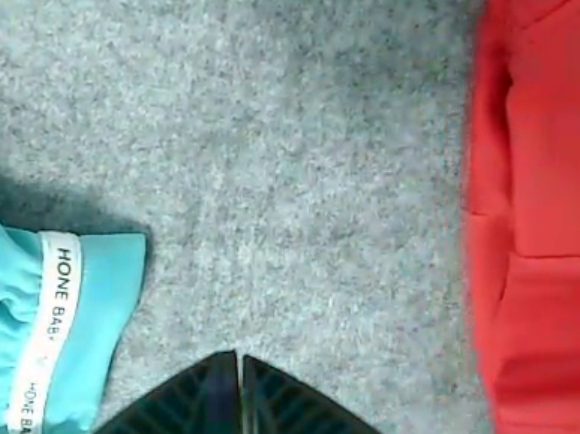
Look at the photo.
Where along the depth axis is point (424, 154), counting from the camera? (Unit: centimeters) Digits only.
19.0
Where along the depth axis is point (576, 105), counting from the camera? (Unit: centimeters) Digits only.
18.2
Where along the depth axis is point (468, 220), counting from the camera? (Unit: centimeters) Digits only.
19.5
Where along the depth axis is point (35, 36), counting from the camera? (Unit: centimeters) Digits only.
17.4
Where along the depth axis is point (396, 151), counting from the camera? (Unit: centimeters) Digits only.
18.9
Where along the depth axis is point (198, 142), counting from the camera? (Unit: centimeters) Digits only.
18.5
